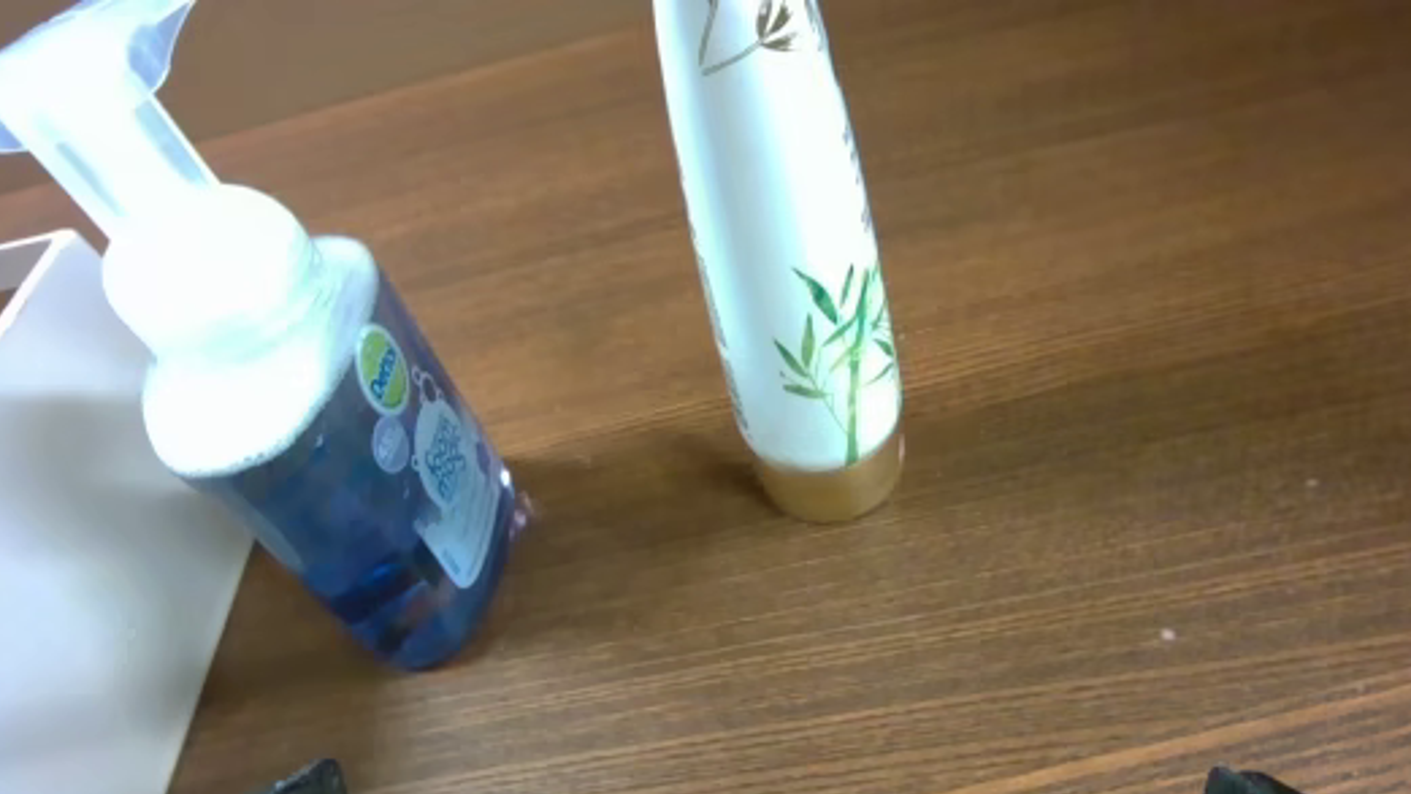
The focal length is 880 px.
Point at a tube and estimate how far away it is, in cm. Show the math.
Location: (794, 299)
Edge pixels: (701, 270), (876, 235)
Span in pixels = sqrt((876 - 701)^2 + (270 - 235)^2) = 178 px
Real span ≈ 4.2 cm
Distance = focal length * real span / span in pixels = 880 * 4.2 / 178 = 20.8 cm
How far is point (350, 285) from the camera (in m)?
0.211
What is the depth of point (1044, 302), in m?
0.319
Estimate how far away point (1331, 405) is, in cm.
26.7
